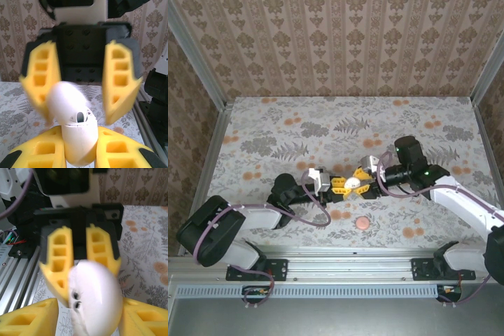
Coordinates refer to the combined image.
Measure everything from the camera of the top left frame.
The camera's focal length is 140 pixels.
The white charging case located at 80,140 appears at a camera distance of 66 millimeters.
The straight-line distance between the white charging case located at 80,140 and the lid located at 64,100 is 21 millimeters.
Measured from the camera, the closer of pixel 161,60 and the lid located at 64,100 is the lid located at 64,100.
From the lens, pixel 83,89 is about 631 millimeters away.
